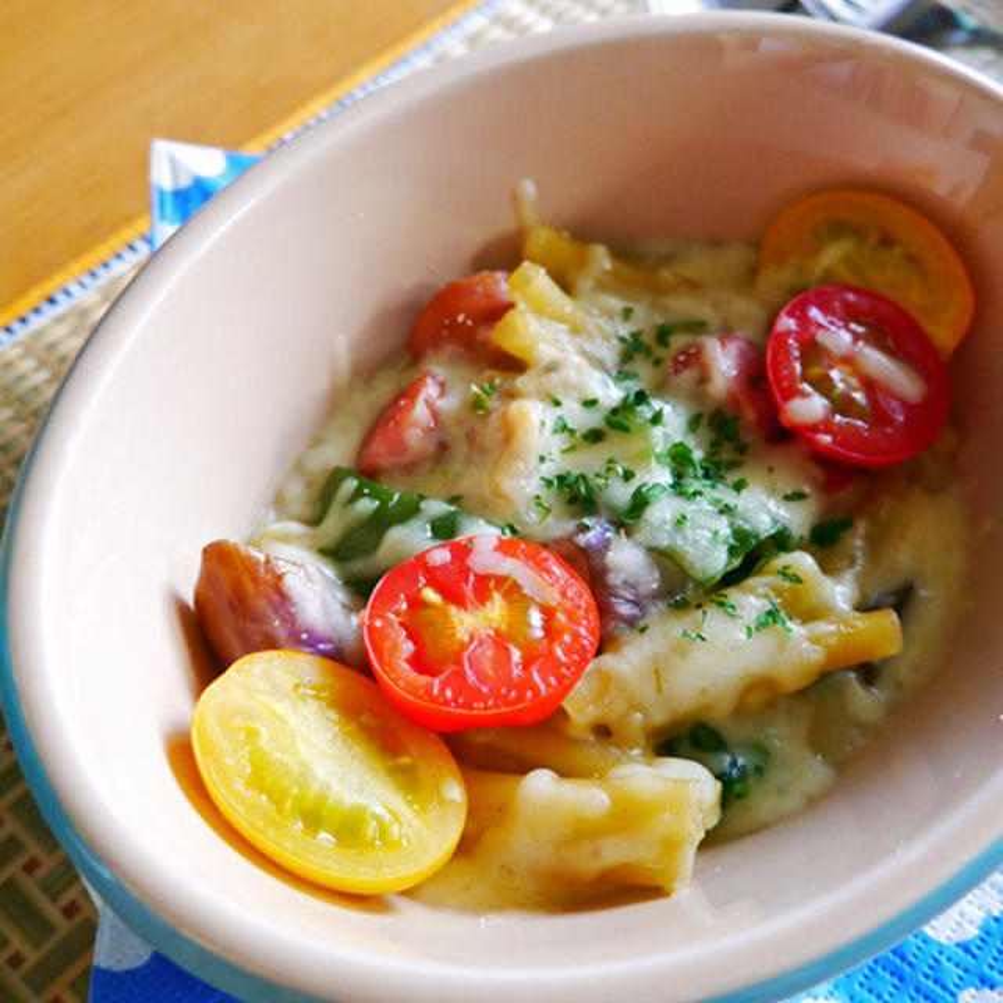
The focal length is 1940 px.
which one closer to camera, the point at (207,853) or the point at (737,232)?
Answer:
the point at (207,853)
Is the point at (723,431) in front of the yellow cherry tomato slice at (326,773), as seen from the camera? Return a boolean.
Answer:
false
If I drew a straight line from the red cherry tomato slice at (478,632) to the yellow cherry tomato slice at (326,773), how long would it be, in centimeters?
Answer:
about 2.5 cm
